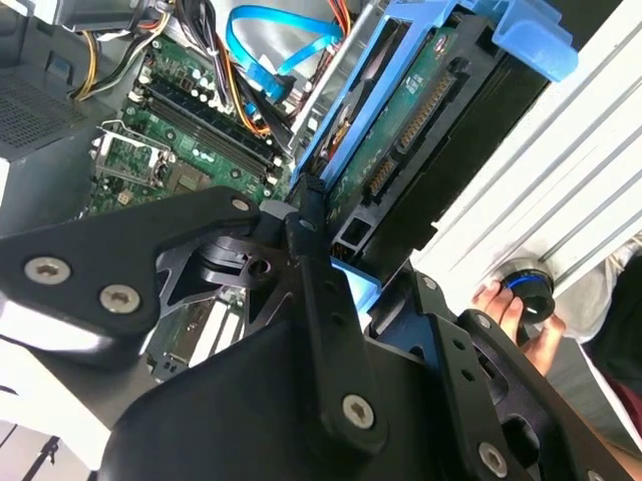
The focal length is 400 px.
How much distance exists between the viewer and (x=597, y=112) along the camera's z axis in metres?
0.382

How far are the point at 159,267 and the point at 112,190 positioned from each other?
0.404m

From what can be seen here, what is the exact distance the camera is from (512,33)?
8.9 centimetres

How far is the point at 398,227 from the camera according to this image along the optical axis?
120 millimetres

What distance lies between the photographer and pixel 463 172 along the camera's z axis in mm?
109

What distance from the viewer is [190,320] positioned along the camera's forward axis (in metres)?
0.454

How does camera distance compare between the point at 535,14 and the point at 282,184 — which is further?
the point at 282,184

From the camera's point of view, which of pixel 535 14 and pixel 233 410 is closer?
pixel 233 410

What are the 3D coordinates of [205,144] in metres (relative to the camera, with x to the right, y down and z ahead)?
(-0.115, -0.095, 0.401)

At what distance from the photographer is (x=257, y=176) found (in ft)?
1.363

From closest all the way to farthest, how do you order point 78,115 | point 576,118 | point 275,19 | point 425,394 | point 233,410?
point 233,410, point 425,394, point 275,19, point 78,115, point 576,118

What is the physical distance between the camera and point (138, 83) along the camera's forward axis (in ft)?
1.189

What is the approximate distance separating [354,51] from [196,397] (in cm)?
23.0

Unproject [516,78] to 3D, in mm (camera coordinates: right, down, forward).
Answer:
(48, -39, 97)

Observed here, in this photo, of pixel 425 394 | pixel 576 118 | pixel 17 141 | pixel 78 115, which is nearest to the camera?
pixel 425 394

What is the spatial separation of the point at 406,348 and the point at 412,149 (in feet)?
0.177

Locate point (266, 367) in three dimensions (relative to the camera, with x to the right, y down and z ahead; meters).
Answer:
(-0.010, 0.023, 0.072)

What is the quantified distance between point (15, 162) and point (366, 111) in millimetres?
275

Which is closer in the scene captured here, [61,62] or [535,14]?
[535,14]

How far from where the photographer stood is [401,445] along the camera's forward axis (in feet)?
0.225

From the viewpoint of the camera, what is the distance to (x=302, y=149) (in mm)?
273

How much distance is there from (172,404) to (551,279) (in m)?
0.495

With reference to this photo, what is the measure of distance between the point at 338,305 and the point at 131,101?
0.380 m
